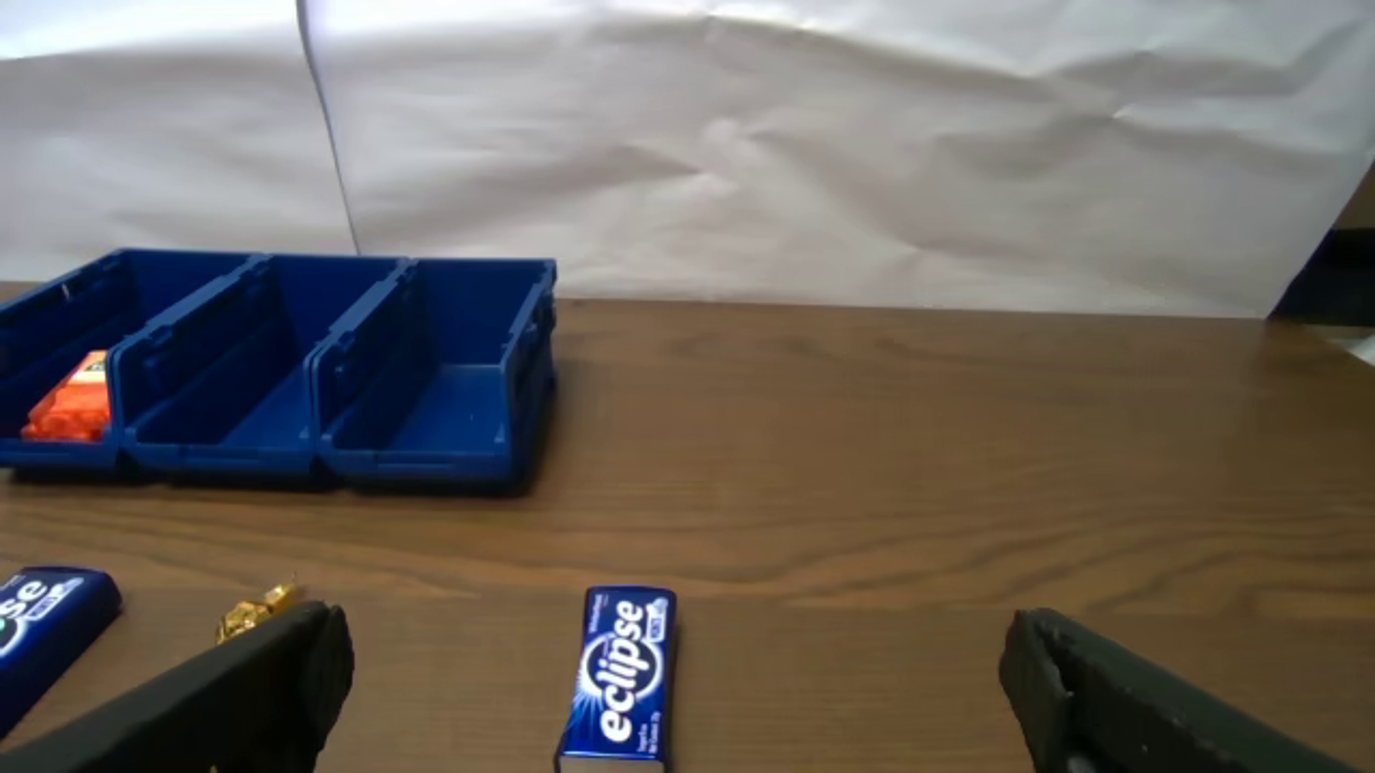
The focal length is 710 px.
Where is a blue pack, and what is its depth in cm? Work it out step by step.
Position in the image: (617, 718)
Edges: (577, 677), (669, 683)
Apparent span = √((669 − 577)² + (683 − 677)²) = 92 px
Real span ≈ 3.3 cm
Distance from the camera = focal length × real span ÷ apparent span = 710 × 3.3 ÷ 92 = 25.5 cm
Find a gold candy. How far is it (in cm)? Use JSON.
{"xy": [280, 593], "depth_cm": 30.4}
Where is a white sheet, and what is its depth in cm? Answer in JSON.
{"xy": [164, 132], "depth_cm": 54.3}
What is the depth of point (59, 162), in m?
0.56
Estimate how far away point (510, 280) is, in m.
0.47
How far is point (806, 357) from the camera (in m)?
0.53
